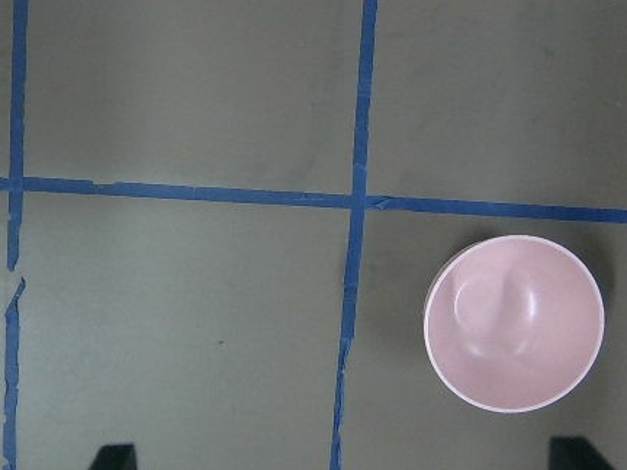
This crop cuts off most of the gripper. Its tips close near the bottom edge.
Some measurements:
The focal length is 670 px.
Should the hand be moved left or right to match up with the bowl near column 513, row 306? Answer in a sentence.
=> For alignment with the bowl near column 513, row 306, the direction of travel is right.
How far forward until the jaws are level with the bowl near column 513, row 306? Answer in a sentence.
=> The gripper's remaining advance to be level with the bowl near column 513, row 306 is 333 mm.
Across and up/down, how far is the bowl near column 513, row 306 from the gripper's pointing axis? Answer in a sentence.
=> In the gripper's frame, pointing the fingers straight at the bowl near column 513, row 306 calls for a shift of 150 mm to the right and 45 mm down.
